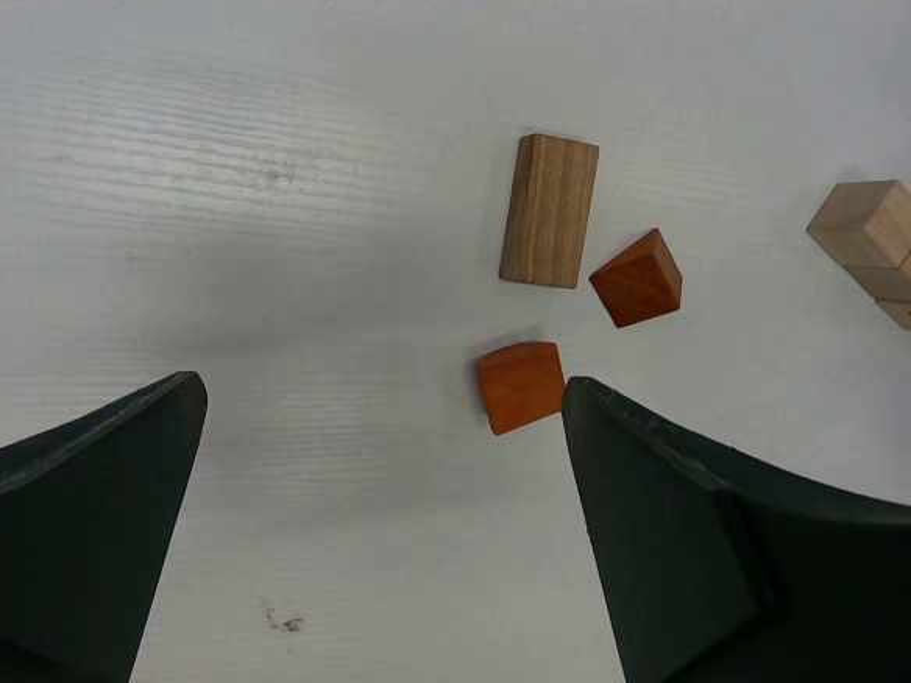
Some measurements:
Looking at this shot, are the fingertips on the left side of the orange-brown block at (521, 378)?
yes
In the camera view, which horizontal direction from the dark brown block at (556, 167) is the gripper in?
left
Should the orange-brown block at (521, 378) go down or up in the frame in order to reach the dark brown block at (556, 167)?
up
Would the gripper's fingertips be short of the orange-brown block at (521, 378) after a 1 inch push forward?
yes
